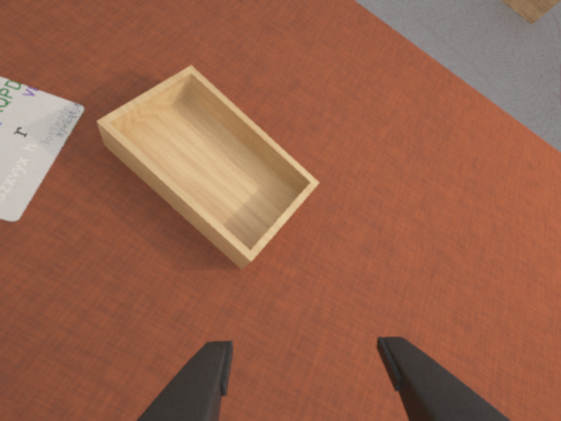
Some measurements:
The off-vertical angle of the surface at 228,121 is 1 degree.
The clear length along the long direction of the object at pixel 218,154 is 11.3 centimeters.
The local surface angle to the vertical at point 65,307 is 90 degrees.
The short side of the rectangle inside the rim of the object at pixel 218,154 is 6.7 centimeters.
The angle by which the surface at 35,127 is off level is 0 degrees.
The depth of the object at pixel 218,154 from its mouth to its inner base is 2.2 centimeters.
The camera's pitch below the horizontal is 62 degrees.
